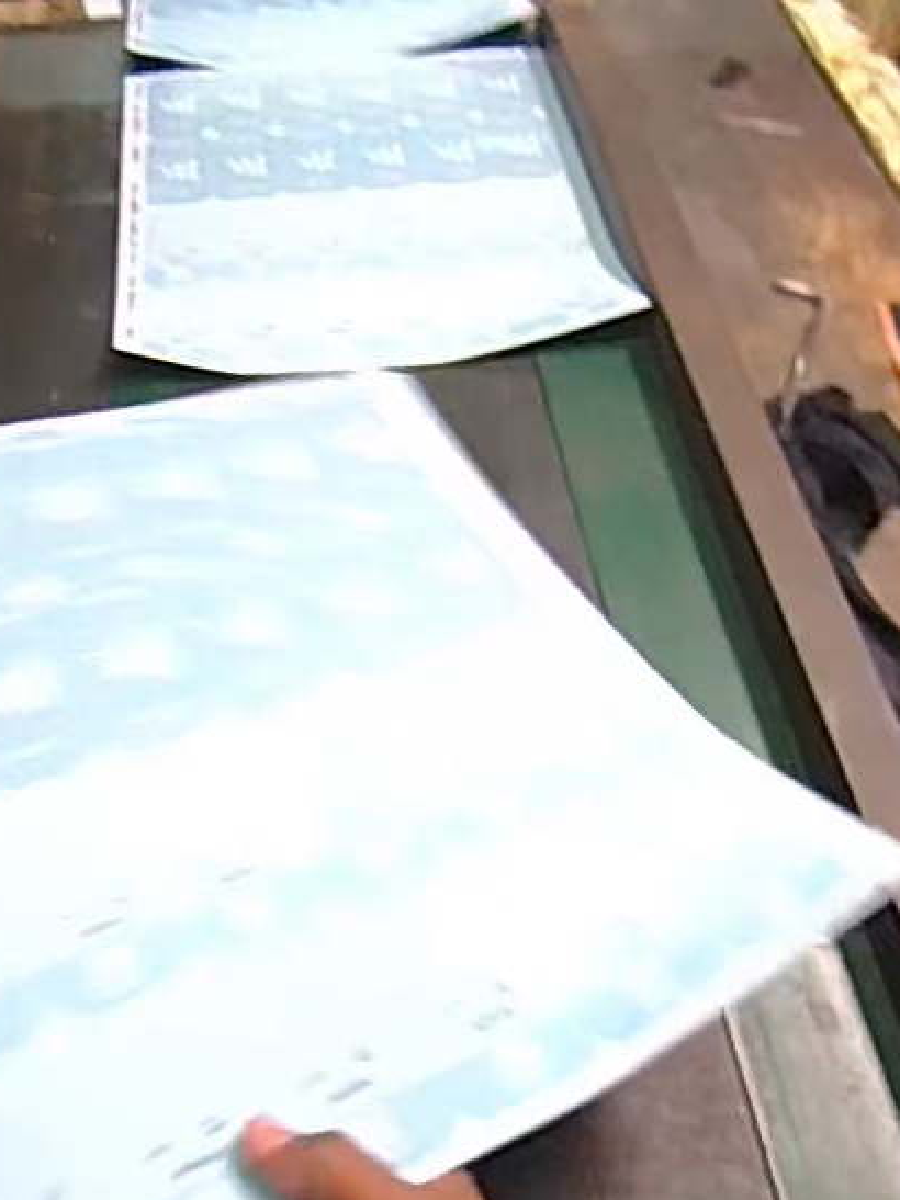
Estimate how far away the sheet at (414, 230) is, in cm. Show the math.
Opposite edges: (111, 332), (646, 294)
Real size ≈ 40.9 cm
Size in the image = √((646 - 111)² + (332 - 294)²) = 536 px
Focal length ≈ 1270 px
Distance = focal length × real size / size in the image = 1270 × 40.9 / 536 = 96.9 cm
